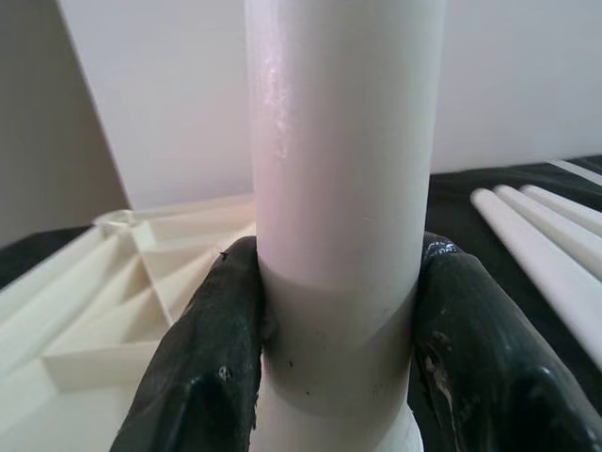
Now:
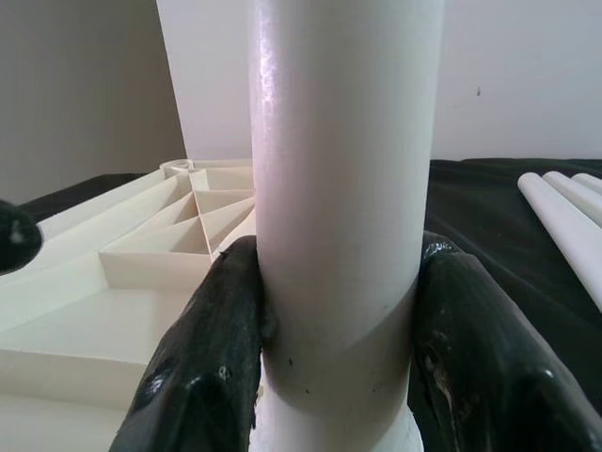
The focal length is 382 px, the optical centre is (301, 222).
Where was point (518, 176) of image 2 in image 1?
[470, 192]
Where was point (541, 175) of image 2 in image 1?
[491, 190]
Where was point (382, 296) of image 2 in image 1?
moved
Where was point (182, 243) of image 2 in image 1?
[135, 327]
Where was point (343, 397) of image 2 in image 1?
moved
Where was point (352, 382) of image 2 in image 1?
moved
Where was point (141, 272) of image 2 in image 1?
[90, 377]
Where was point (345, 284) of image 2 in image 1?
moved
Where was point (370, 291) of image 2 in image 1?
moved
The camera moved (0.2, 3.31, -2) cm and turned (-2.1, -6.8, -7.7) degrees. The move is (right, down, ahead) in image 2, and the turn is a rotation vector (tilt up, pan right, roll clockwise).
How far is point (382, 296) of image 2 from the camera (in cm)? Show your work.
Match in image 1: it moved, so can't triangulate
Depth ≈ 7.0 cm
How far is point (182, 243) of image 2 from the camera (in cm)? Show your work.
Match in image 1: (135, 327)
Lens distortion: small
Without the rotation = (135, 327) rotated by (2.1, 6.8, 7.7) degrees = (177, 289)
Parallax in y = 289 − 243 = 46 px
Pixels from centre = 289 − 222 = 67 px
Depth = (focal length × move down − pixels from centre × move ahead) / parallax = (382 × 3.31 − 67 × (-2)) / 46 = (1264.42 − (-134)) / 46 = 1398.42 / 46 = 30.4 cm
